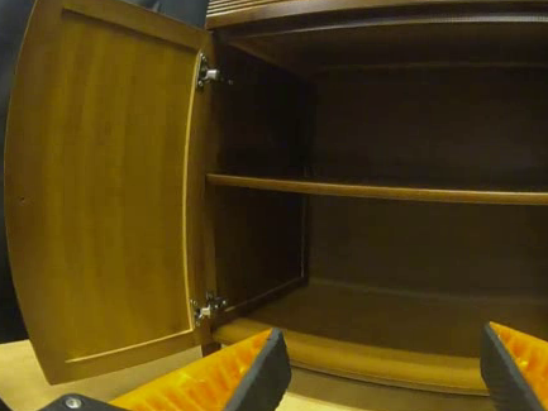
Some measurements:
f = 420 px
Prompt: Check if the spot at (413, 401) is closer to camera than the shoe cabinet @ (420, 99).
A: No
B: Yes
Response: B

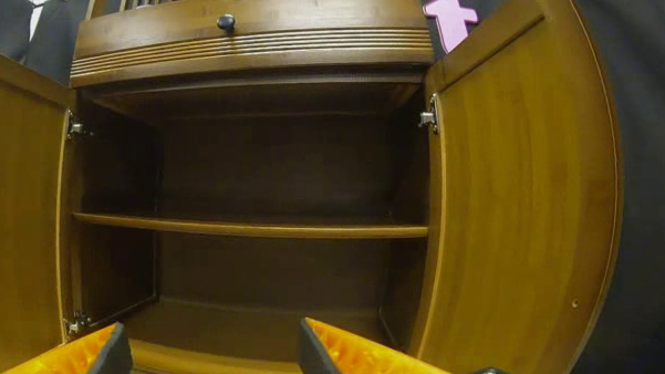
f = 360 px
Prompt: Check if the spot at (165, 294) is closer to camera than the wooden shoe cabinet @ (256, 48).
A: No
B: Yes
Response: A

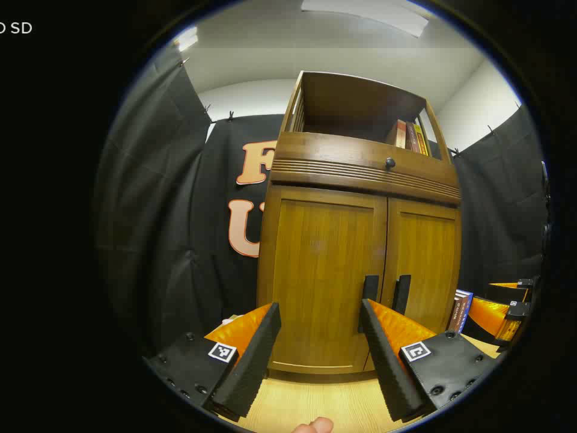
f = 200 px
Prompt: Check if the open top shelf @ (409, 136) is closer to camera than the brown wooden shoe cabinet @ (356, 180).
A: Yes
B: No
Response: B

